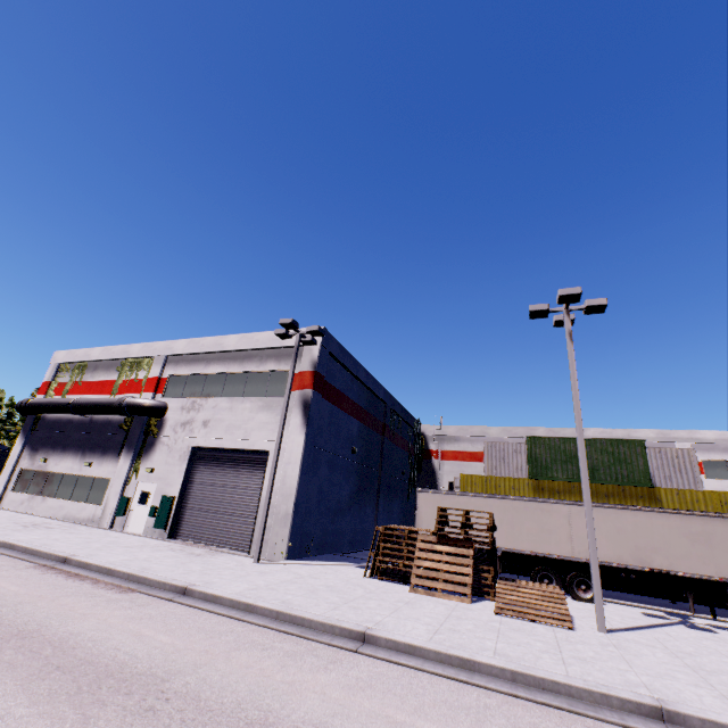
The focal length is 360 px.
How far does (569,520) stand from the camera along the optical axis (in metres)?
17.7

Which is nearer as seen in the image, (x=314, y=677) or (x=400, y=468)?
(x=314, y=677)

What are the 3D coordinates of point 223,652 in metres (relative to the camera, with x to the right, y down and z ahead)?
(-2.51, 5.16, 6.51)

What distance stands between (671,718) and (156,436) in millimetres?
22473

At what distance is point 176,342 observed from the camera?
74.9ft

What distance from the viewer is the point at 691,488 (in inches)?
860

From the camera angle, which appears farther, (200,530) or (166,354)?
(166,354)

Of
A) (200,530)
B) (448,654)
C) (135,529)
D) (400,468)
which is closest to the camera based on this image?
(448,654)

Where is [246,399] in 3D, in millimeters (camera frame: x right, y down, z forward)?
(-6267, 1907, 19375)

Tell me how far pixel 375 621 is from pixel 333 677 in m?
2.52

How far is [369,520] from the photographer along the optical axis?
79.6ft

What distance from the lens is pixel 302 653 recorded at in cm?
684

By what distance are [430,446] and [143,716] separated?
111 feet

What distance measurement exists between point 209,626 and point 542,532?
52.5 ft

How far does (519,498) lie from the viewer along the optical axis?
1880cm

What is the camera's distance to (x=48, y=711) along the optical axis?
4.37m

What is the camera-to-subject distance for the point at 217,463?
18859mm

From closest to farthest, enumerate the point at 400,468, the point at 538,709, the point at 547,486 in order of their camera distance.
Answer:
the point at 538,709, the point at 547,486, the point at 400,468

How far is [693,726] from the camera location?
5.50 m

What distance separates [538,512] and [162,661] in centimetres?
1746

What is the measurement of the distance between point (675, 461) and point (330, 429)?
2148cm

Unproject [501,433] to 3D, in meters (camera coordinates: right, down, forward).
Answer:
(13.04, 6.65, 34.62)

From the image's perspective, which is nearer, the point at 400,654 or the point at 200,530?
the point at 400,654
